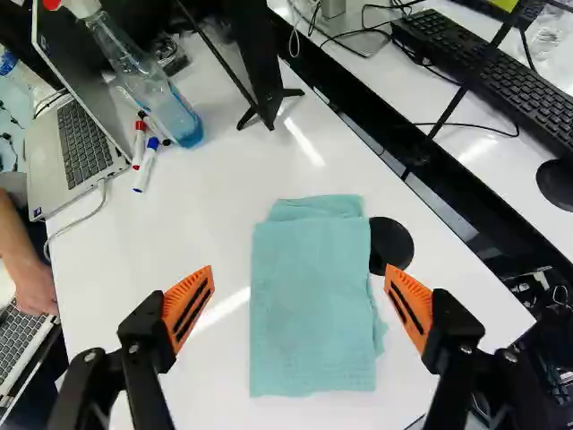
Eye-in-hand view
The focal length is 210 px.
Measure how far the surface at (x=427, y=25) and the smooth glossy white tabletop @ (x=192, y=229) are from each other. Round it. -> around 60 centimeters
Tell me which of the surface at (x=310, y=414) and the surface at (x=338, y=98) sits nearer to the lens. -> the surface at (x=310, y=414)
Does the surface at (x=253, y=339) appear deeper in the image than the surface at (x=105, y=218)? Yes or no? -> no
